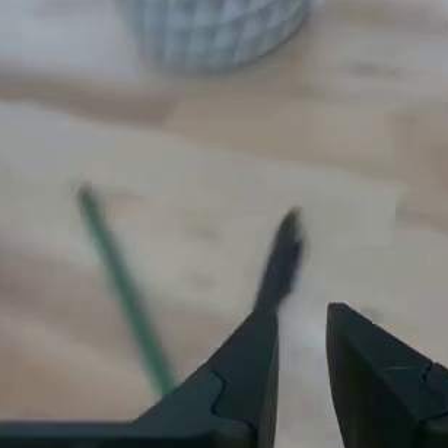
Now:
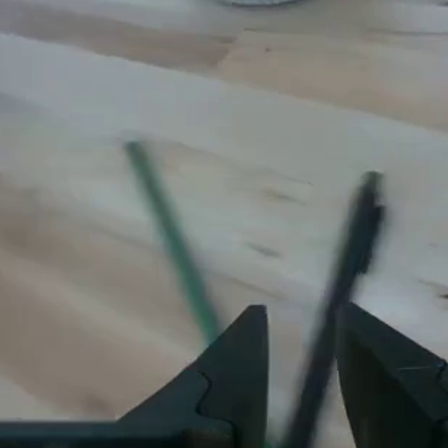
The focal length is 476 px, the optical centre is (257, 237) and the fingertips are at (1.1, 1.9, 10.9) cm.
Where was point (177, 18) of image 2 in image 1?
[124, 82]
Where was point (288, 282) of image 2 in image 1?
[220, 310]
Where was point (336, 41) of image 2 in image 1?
[263, 101]
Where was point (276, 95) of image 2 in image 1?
[211, 147]
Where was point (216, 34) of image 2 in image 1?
[159, 95]
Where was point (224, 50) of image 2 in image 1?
[165, 109]
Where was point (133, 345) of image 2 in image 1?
[82, 372]
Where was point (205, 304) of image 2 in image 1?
[147, 331]
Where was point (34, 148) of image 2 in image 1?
out of view
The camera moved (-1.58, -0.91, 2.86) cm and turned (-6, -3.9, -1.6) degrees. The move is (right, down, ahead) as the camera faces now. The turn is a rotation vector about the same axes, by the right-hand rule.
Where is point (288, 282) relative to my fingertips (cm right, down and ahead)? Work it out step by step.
Same point in image 1: (220, 310)
Lens distortion: small
Corrected for the turn = (220, 310) rotated by (6, 3.9, 1.6) degrees = (251, 259)
Shift in x = 251 - 288 = -37 px
Pixels from centre = 251 - 257 = -6 px
Depth = (focal length * move right - pixels from centre * move ahead) / shift = (476 * (-1.58) - (-6) * 2.86) / (-37) = (-752.08 - (-17.16)) / (-37) = -734.92 / (-37) = 19.9 cm
Right of the camera = (x - centre x) * depth / focal length = (288 - 257) * 19.9 / 476 = 1.3 cm
Down from the camera = (y - centre y) * depth / focal length = (282 - 237) * 19.9 / 476 = 1.9 cm
From the fingertips = (right, down, depth) - fingertips = (1.3, 1.9, 19.9) - (1.1, 1.9, 10.9) = (0.2, 0.0, 9.0) cm
Would closing now pinch that exact spot? no
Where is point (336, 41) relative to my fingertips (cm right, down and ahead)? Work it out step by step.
Same point in image 1: (263, 101)
Lens distortion: small
Corrected for the turn = (263, 101) rotated by (6, 3.9, 1.6) degrees = (301, 45)
Shift in x = 301 - 336 = -35 px
Pixels from centre = 301 - 257 = 44 px
Depth = (focal length * move right - pixels from centre * move ahead) / shift = (476 * (-1.58) - 44 * 2.86) / (-35) = (-752.08 - 125.84) / (-35) = -877.92 / (-35) = 25.1 cm
Right of the camera = (x - centre x) * depth / focal length = (336 - 257) * 25.1 / 476 = 4.2 cm
Down from the camera = (y - centre y) * depth / focal length = (41 - 237) * 25.1 / 476 = -10.3 cm
From the fingertips = (right, down, depth) - fingertips = (4.2, -10.3, 25.1) - (1.1, 1.9, 10.9) = (3.1, -12.2, 14.2) cm
Would closing now pinch that exact spot? no
